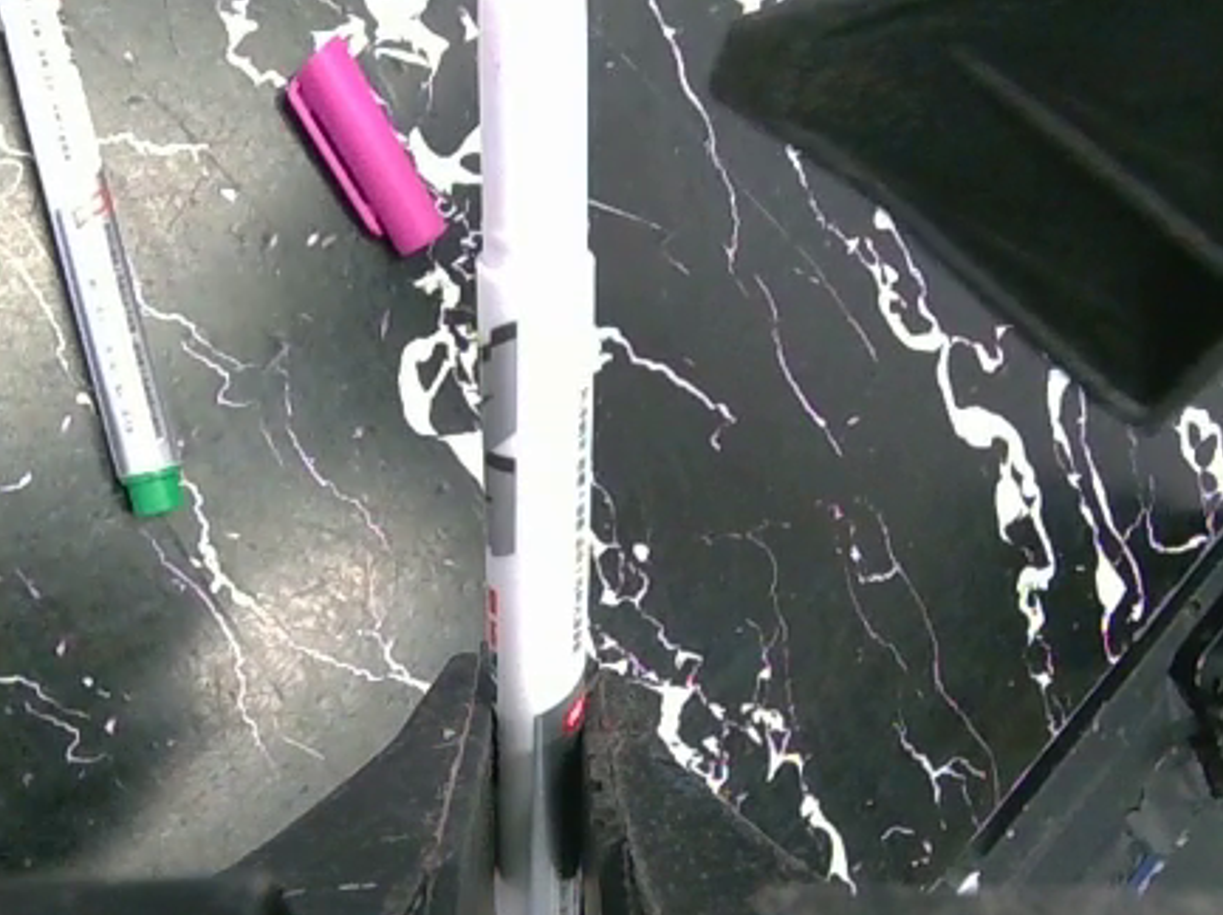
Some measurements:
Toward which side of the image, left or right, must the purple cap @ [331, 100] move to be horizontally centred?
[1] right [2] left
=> [1]
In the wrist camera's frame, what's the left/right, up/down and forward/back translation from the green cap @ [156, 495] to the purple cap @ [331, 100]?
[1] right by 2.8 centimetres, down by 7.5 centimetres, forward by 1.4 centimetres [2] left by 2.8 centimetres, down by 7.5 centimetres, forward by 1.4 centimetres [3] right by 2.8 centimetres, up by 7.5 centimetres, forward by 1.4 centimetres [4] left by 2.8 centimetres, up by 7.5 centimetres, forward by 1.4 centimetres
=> [3]
